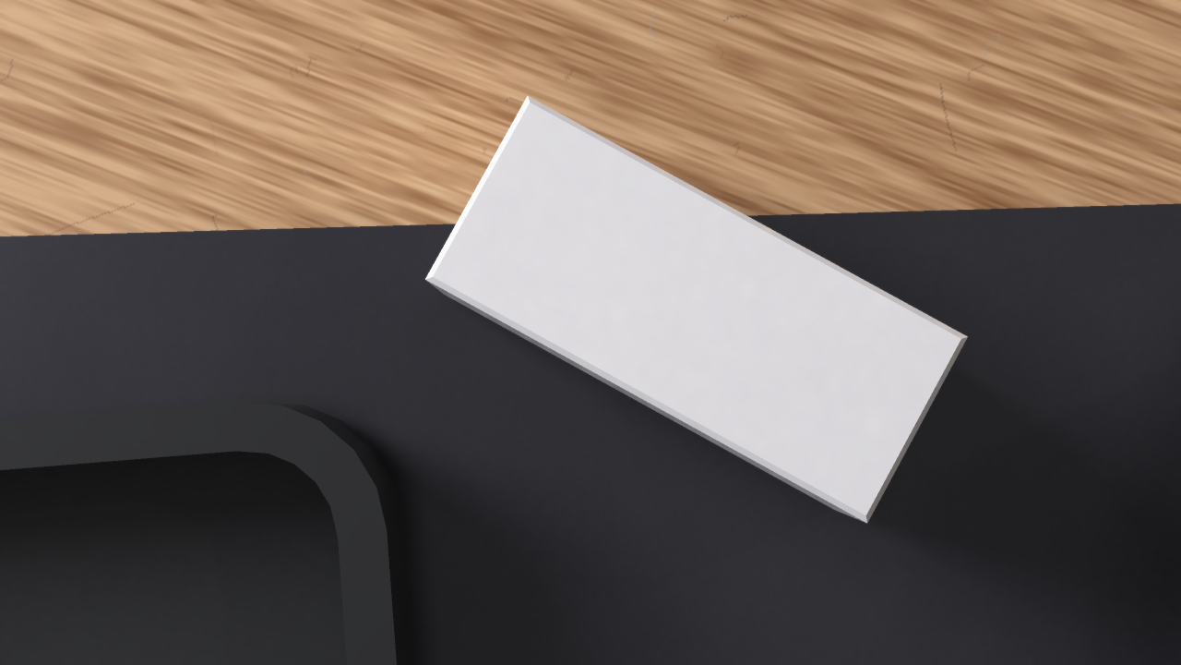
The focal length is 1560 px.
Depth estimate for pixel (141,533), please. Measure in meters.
About 0.239 m
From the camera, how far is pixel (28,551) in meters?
About 0.239 m
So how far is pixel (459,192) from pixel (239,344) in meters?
About 0.042 m
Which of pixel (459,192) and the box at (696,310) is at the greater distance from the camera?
Pixel (459,192)
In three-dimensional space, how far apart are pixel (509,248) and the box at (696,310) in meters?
About 0.027 m
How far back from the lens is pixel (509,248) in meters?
About 0.215 m
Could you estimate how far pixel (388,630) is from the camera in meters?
About 0.223 m
